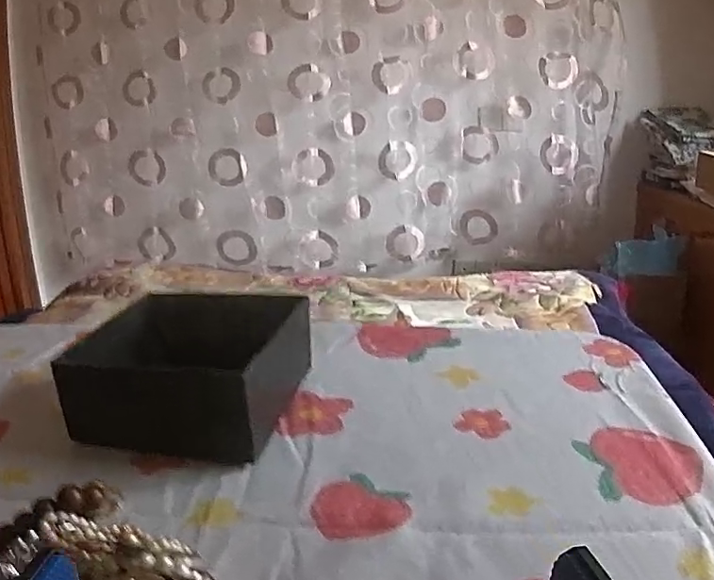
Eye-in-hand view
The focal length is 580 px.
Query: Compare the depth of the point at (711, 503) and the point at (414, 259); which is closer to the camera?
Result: The point at (711, 503), it seems.
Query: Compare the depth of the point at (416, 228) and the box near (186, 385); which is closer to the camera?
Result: The box near (186, 385) is closer to the camera.
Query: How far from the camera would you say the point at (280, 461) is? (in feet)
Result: The camera is 1.0 ft from the point at (280, 461).
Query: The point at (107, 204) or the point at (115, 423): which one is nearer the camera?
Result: The point at (115, 423) is nearer the lens.
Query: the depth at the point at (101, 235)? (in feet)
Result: Somewhere near 7.3 ft.
